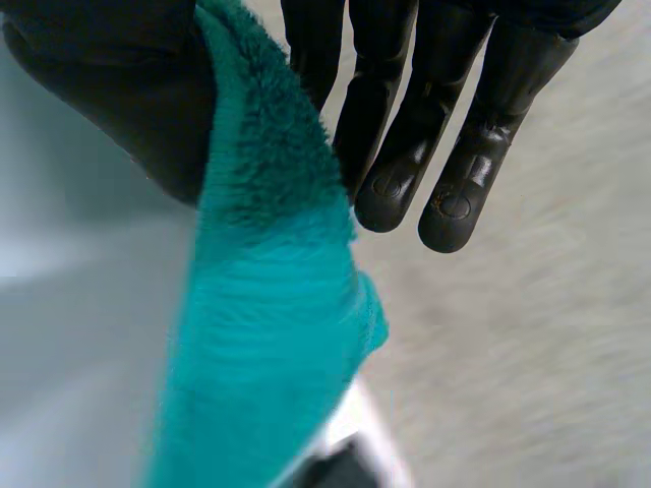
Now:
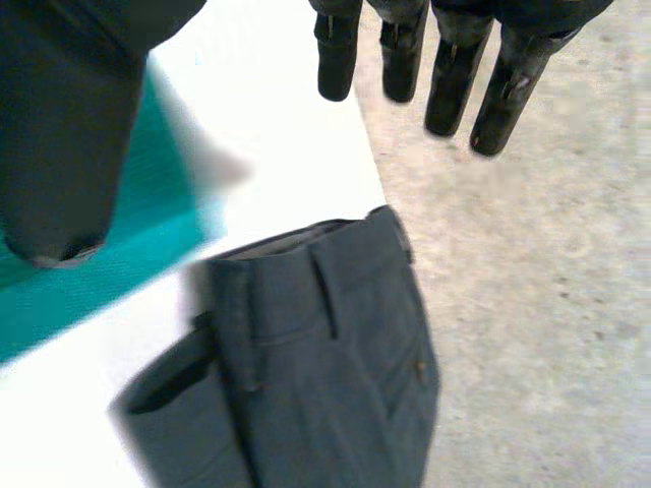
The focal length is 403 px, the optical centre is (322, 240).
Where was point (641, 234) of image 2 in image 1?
[572, 393]
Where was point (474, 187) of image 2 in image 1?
[425, 374]
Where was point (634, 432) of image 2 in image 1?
out of view
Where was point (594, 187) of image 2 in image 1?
[520, 359]
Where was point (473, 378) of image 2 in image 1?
out of view
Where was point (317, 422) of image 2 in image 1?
out of view
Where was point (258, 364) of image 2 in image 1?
out of view
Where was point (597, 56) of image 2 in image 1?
[484, 263]
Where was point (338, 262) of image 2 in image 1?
out of view
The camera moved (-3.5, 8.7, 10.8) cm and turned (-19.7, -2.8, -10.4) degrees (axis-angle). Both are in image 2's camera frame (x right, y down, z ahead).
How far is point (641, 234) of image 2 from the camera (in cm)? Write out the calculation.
Same point in image 1: (572, 393)
Lens distortion: small
Corrected for the turn = (572, 393) rotated by (19.7, 2.8, 10.4) degrees = (559, 292)
Shift in x = 559 - 641 = -82 px
Pixels from centre = 559 - 322 = 237 px
Depth = (focal length · move right - pixels from centre · move ahead) / shift = (403 · (-3.5) - 237 · 10.8) / (-82) = (-1410.5 - 2559.6) / (-82) = -3970.1 / (-82) = 48.4 cm
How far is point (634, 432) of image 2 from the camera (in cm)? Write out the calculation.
Same point in image 1: out of view, so can't triangulate
Depth ≈ 57.4 cm
